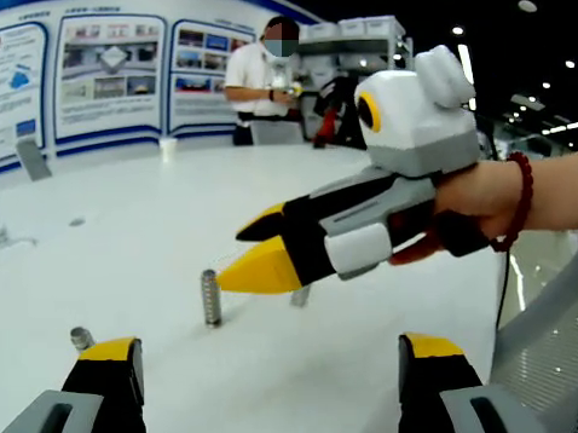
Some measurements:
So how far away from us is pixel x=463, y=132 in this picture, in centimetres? Pixel x=463, y=132 sits about 11.6 cm away.
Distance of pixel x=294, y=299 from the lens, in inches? Close to 9.9 in.
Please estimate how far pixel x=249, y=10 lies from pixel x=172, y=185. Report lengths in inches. They're about 104.7 in apart.
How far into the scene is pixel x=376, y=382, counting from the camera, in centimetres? 16.5 cm.
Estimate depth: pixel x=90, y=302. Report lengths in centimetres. About 19.9 cm.
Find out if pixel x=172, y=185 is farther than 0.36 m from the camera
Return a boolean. True
